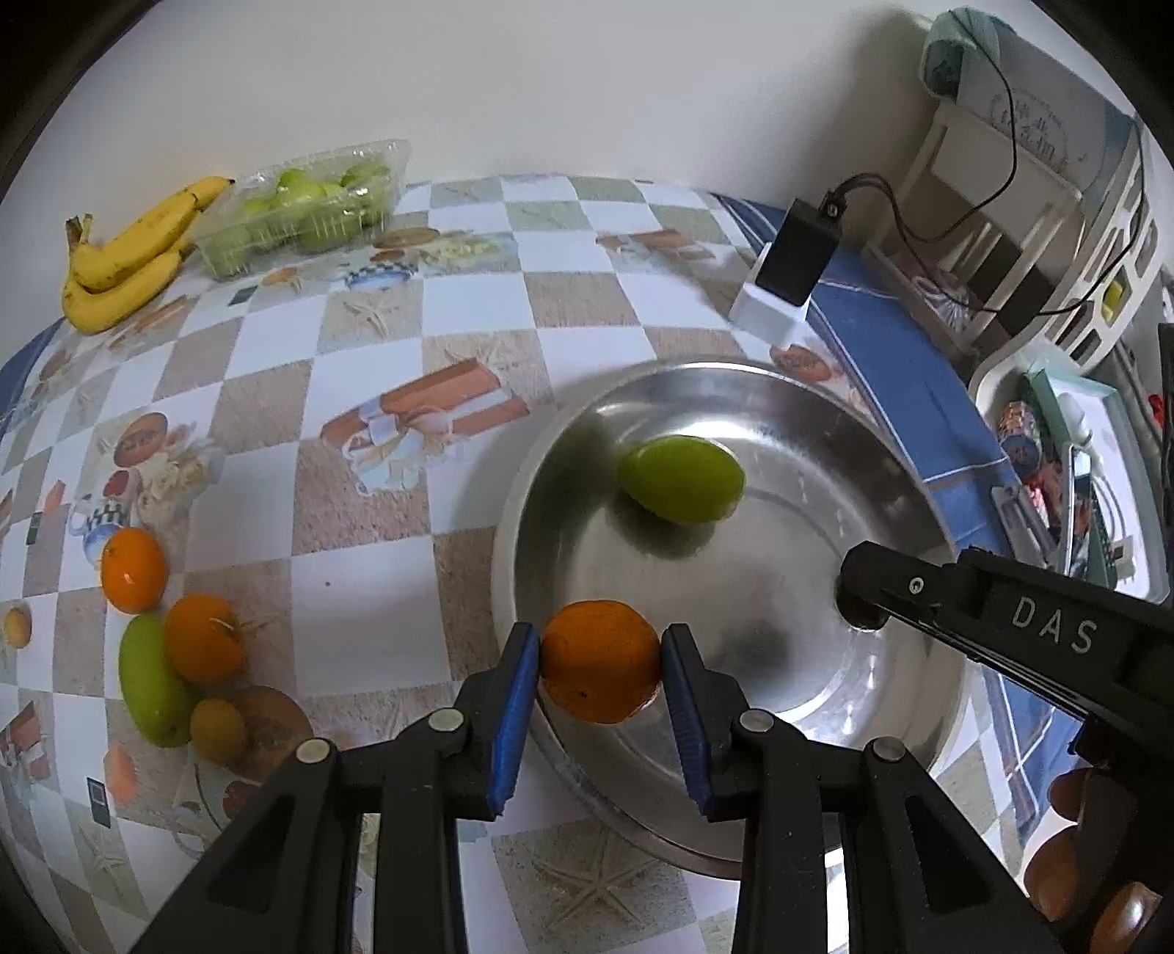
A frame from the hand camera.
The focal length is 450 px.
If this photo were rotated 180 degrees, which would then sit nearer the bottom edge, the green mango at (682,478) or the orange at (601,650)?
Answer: The green mango
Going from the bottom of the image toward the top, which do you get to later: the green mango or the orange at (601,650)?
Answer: The green mango
